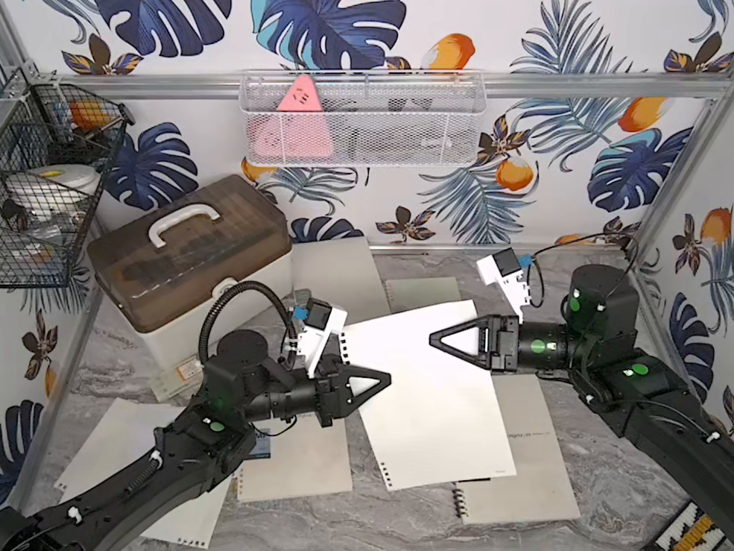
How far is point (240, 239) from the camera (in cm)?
97.9
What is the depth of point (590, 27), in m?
0.892
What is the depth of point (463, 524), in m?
0.863
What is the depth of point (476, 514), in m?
0.873
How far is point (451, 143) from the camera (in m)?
0.914
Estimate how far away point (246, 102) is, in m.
0.953
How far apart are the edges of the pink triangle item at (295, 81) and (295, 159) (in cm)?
12.3
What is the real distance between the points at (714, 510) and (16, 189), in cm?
92.9
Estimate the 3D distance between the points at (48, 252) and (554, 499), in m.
0.873
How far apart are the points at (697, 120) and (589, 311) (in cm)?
66.5
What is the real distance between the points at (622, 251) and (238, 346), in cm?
100.6
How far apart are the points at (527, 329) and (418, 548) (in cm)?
40.5
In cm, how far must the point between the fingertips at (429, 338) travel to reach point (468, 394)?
8.3
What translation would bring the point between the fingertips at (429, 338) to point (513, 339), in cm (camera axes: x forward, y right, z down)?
-6.7, 8.3, -0.2
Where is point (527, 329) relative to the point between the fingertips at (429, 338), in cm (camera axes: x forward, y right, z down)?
-4.2, 10.7, -1.2
